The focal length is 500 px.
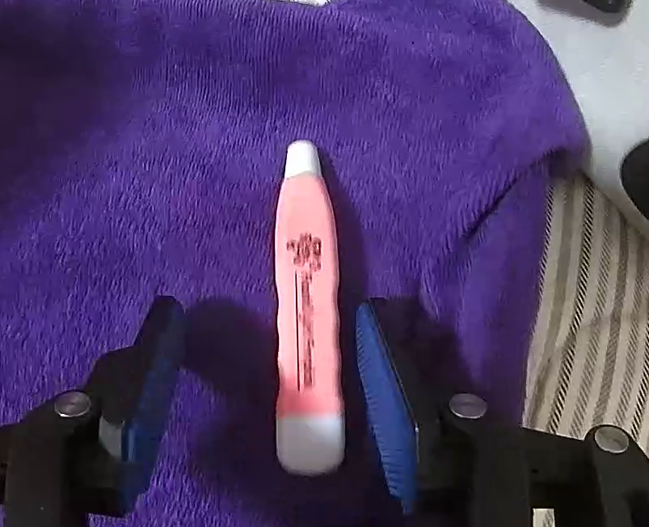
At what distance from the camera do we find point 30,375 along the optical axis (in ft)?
0.397

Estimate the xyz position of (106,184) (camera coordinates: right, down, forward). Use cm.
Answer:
(-6.7, -2.3, 14.1)

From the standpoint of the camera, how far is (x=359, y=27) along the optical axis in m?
0.126

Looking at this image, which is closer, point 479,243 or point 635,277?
point 479,243

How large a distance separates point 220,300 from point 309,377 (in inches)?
1.33

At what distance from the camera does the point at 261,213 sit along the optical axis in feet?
0.461

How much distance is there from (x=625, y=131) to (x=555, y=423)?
0.277ft

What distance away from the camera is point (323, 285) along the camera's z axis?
0.404 ft

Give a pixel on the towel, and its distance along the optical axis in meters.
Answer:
[66,151], 0.144 meters

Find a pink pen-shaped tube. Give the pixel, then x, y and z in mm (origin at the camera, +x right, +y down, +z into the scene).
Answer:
(307,313), at (-4, 12, 121)

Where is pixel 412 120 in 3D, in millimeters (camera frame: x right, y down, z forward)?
(25, -39, 133)

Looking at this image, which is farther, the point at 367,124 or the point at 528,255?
the point at 367,124

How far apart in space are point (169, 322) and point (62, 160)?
0.079 m

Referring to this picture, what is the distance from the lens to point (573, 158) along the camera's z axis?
0.123 meters

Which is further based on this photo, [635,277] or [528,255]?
[635,277]

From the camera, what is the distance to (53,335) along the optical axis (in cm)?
12.5

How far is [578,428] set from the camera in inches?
5.14

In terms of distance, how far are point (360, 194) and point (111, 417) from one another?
3.63 inches

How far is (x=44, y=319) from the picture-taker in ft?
0.415
